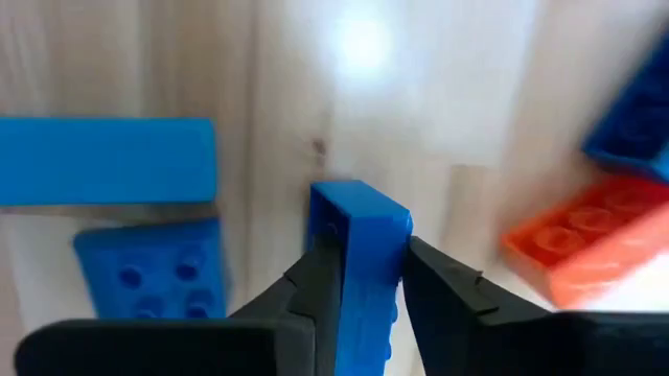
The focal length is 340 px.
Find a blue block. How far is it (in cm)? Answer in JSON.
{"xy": [152, 267], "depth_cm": 10.2}
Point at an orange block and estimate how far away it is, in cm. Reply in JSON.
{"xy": [577, 247], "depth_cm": 11.8}
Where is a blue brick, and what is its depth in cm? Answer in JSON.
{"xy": [353, 214], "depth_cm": 9.2}
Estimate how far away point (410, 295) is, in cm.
9.0
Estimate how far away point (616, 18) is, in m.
0.122
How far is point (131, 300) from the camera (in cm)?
10.3
